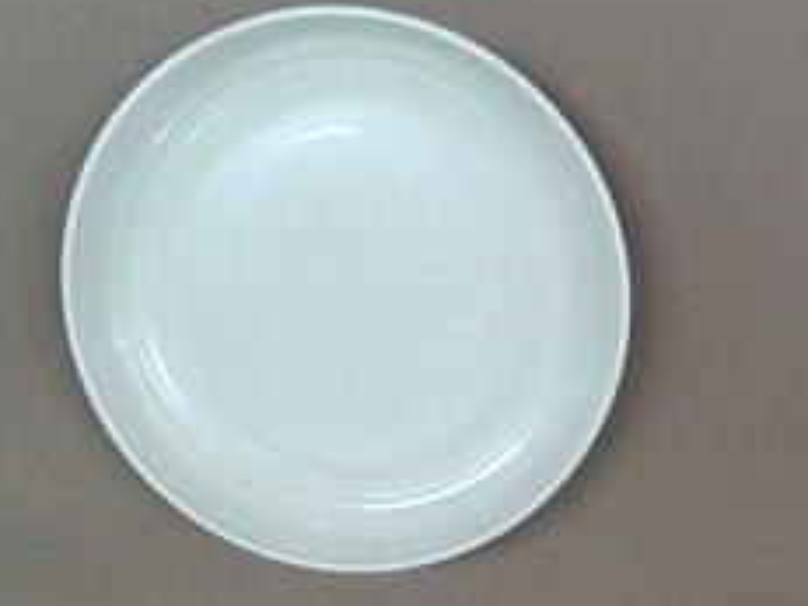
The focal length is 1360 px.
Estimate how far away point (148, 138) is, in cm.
46.4
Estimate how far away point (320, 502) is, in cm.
51.0
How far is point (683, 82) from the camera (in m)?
0.472
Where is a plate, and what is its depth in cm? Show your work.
Location: (344, 267)
Endpoints: (64, 288), (627, 288)
Span in the image = 627 - 64 = 563 px
True span ≈ 19.7 cm
Depth = focal length · true span / span in the image = 1360 · 19.7 / 563 = 47.6 cm
